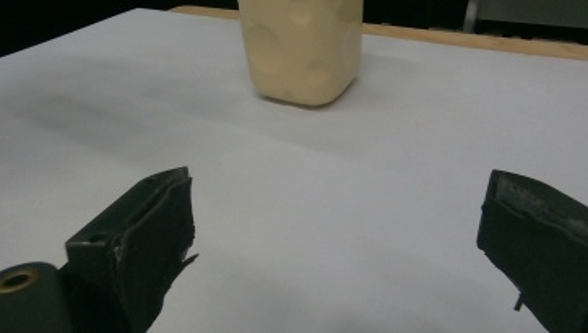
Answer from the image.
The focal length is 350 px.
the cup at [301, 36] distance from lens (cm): 25.5
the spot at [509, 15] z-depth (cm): 143.0
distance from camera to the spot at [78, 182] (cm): 25.1
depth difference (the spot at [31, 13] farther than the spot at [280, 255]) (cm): 50.0
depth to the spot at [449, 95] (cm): 29.7
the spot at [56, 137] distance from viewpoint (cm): 30.3
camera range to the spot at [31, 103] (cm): 36.1
